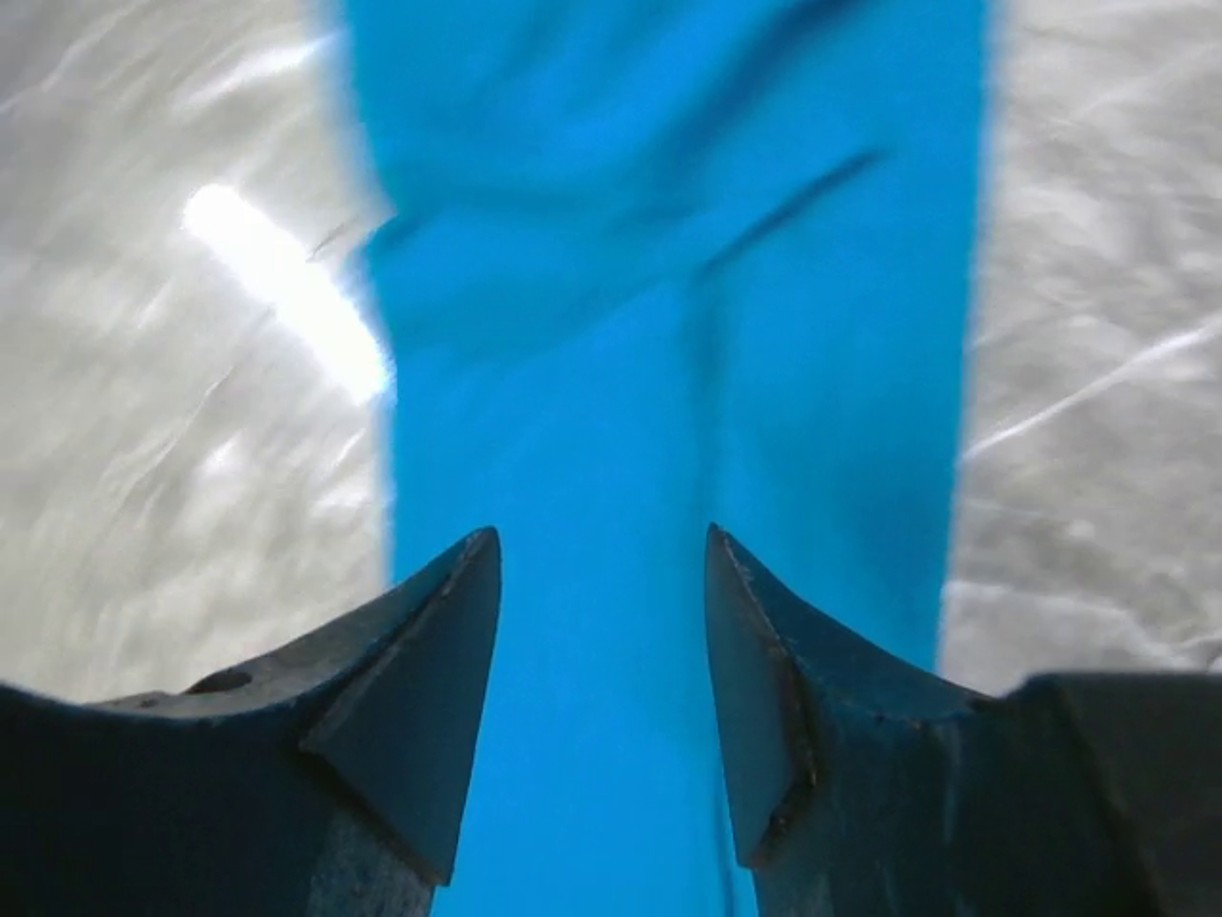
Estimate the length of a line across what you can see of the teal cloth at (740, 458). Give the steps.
Actual span ≈ 19.6 cm
Opposite edges: (392, 458), (953, 458)
Span in pixels = 953 - 392 = 561 px
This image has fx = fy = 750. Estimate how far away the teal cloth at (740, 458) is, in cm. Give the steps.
Distance = focal length × actual span / span in pixels = 750 × 19.6 / 561 = 26.2 cm
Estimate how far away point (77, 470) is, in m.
0.295
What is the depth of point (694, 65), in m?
0.234
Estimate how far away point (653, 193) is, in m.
0.244
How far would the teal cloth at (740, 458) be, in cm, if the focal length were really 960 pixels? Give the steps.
Distance = focal length × actual span / span in pixels = 960 × 19.6 / 561 = 33.5 cm
